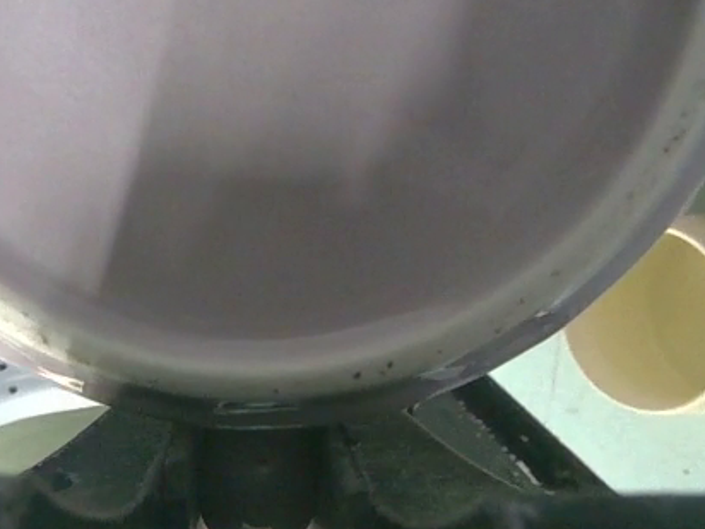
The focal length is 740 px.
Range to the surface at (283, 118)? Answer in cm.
9.0 centimetres

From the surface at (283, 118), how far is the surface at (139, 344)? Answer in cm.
3.3 centimetres

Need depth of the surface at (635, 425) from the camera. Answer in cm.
45.9 centimetres

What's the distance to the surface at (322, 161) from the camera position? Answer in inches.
3.6 inches

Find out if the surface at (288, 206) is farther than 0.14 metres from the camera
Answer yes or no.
no

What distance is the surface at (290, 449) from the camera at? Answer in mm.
82 millimetres

